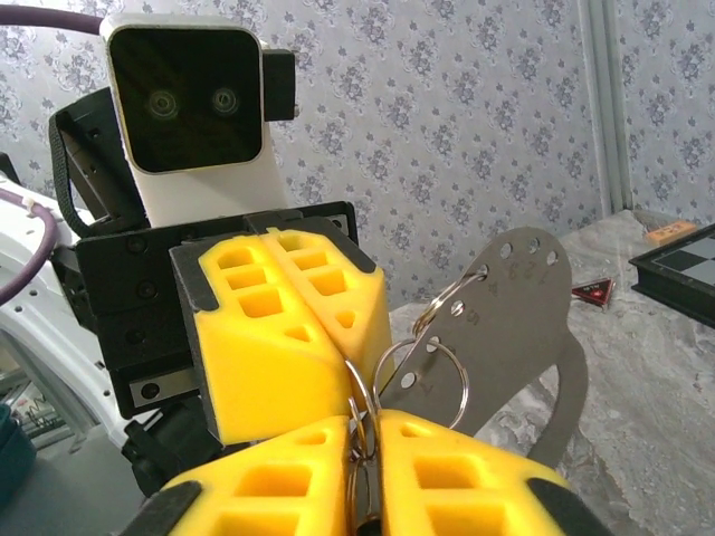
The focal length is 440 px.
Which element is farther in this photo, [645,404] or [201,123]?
[645,404]

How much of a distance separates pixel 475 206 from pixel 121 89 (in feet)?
2.336

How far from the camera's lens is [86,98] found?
0.617 ft

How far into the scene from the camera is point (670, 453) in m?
0.367

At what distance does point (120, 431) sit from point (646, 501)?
44.2cm

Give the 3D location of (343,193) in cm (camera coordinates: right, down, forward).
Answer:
(-2.5, -12.2, 71.2)

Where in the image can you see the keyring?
(361, 408)

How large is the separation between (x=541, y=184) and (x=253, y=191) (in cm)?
74.4

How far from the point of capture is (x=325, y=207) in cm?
18.4

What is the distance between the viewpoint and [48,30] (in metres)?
0.556

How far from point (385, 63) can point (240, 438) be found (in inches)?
26.21

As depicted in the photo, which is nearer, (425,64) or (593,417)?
(593,417)

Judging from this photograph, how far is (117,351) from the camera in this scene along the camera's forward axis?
14.3cm

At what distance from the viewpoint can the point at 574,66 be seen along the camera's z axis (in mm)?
731

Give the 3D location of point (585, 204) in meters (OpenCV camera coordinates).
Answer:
(0.432, -0.121, 0.825)

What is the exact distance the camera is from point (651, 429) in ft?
1.286

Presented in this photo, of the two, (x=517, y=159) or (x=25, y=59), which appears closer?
(x=25, y=59)

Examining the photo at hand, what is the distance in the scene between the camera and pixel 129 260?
0.138 m
